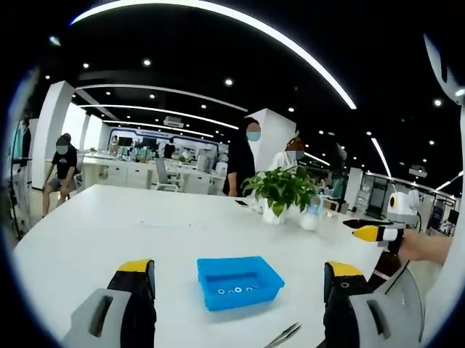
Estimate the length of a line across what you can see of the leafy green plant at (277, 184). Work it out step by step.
Actual size ≈ 22.0 cm
Edges: (274, 169), (283, 210)
Size in pixels = √((283 - 274)² + (210 - 169)²) = 42 px
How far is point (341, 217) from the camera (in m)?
1.292
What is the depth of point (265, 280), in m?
0.328
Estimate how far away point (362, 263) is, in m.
0.436
